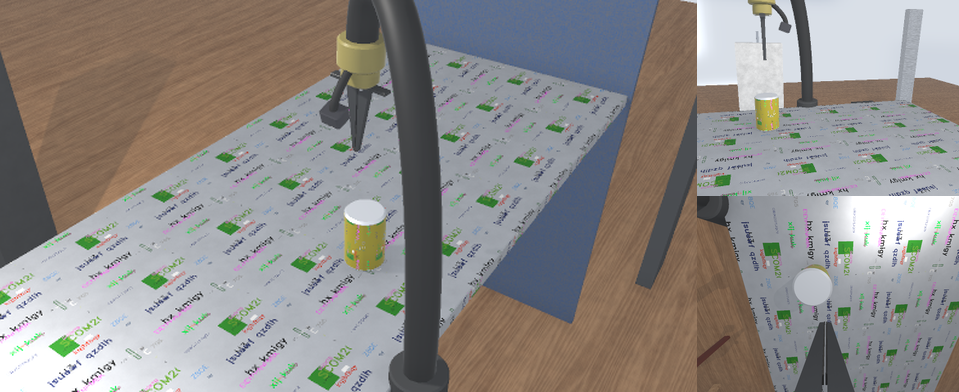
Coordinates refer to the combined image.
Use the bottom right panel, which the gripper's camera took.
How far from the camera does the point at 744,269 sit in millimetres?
287

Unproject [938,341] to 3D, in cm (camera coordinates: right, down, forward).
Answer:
(41.4, 18.0, 40.2)

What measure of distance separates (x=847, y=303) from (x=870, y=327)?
12.4cm

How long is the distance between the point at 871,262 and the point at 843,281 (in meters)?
0.092

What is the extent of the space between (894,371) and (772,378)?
487 mm

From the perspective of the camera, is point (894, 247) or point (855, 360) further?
point (855, 360)

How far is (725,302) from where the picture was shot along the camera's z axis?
3.861 feet

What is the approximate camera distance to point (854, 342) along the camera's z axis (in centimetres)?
38.3

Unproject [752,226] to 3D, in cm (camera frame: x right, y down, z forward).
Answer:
(-17.5, -15.8, 25.8)

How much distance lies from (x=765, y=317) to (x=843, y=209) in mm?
360

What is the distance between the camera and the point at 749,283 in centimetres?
30.0

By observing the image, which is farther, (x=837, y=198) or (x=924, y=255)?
(x=924, y=255)

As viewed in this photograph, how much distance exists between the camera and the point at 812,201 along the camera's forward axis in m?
0.248

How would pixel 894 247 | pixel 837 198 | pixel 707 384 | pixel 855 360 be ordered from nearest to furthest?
pixel 837 198
pixel 894 247
pixel 855 360
pixel 707 384

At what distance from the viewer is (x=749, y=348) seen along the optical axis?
4.536 feet

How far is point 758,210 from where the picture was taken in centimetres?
24.9

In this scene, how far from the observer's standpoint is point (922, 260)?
303 millimetres

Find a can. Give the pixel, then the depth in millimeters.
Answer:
(812, 286), 197 millimeters
